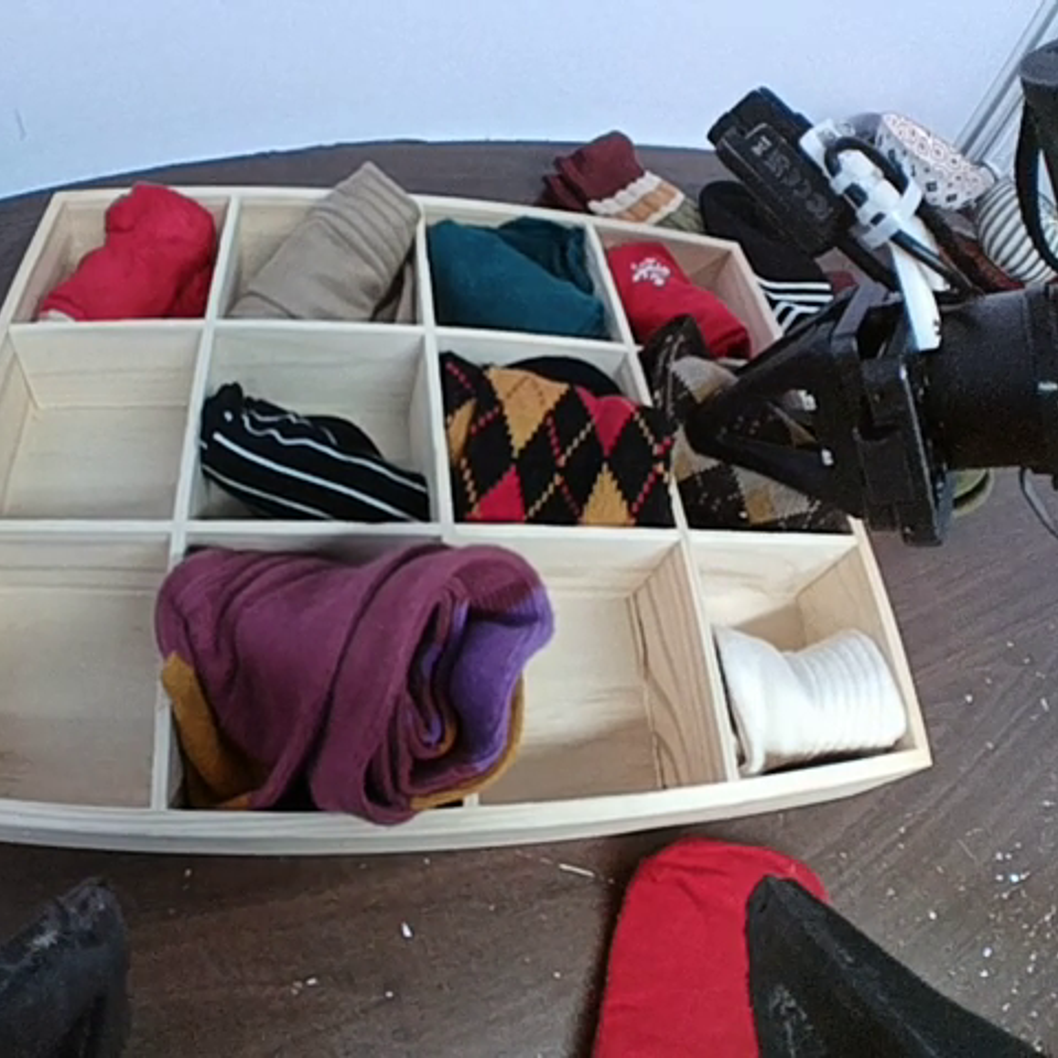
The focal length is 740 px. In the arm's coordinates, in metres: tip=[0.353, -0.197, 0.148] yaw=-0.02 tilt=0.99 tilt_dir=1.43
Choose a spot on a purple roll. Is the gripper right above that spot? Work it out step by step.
Purple roll: at (355, 673)
Going straight down, the gripper lands at: (366, 943)
Gap right in the image ≈ -0.010 m
Gap up in the image ≈ 0.060 m
Image right, in the arm's axes = (cos(yaw), sin(yaw)) = (cos(-0.02), sin(-0.02)) = (1.000, -0.020)
Image up, in the arm's axes = (-sin(yaw), cos(yaw)) = (0.020, 1.000)
Move = gap right × image right + gap up × image up = -0.010 × (1.000, -0.020) + 0.060 × (0.020, 1.000) = (-0.009, 0.060) m
Target = tip + move = (0.353, -0.197) + (-0.009, 0.060) = (0.344, -0.137) m
Length of the move = √((-0.009)² + 0.060²) = 0.061 m
Lined up (within 0.02 m)? 0.061 ≥ 0.02, so no
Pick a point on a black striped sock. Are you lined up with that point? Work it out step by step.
Black striped sock: at (303, 461)
Going straight down, the gripper lands at: (366, 943)
Gap right in the image ≈ -0.030 m
Gap up in the image ≈ 0.149 m
Image right, in the arm's axes = (cos(yaw), sin(yaw)) = (cos(-0.02), sin(-0.02)) = (1.000, -0.020)
Image up, in the arm's axes = (-sin(yaw), cos(yaw)) = (0.020, 1.000)
Move = gap right × image right + gap up × image up = -0.030 × (1.000, -0.020) + 0.149 × (0.020, 1.000) = (-0.027, 0.150) m
Target = tip + move = (0.353, -0.197) + (-0.027, 0.150) = (0.326, -0.047) m
Length of the move = √((-0.027)² + 0.150²) = 0.152 m
Lined up (within 0.02 m)? 0.152 ≥ 0.02, so no
